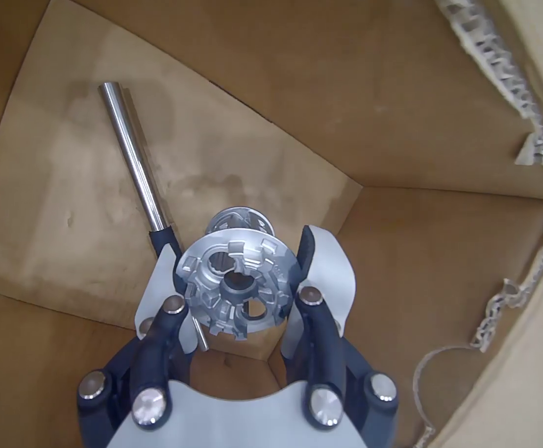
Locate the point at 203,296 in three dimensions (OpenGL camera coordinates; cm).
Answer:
(-3.2, -3.4, -10.4)

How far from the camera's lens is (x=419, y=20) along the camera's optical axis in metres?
0.074

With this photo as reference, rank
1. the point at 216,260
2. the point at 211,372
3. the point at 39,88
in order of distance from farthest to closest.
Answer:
the point at 211,372
the point at 39,88
the point at 216,260

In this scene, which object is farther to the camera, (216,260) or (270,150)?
(270,150)

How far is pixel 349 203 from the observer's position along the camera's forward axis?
257mm

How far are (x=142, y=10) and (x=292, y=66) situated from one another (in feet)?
0.295

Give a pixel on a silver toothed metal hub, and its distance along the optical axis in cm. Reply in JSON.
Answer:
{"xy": [235, 289], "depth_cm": 10.8}

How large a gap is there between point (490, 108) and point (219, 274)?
127mm

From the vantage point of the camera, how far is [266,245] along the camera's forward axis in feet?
0.342

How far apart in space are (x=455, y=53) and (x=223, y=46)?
0.108 metres

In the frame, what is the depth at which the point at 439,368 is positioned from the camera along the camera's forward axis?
5.72 inches

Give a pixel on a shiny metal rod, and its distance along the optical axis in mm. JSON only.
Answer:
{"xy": [130, 152], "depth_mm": 159}

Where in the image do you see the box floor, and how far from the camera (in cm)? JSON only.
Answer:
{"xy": [64, 210], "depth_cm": 16.3}

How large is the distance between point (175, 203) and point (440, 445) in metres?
0.233

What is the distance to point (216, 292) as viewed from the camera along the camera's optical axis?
0.107m

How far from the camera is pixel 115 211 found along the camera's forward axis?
0.176 m

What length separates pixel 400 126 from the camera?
5.24 inches

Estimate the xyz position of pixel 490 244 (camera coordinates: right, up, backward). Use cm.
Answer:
(13.2, -1.3, -15.0)

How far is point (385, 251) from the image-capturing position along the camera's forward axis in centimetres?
21.3

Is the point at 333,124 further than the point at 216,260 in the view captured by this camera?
Yes
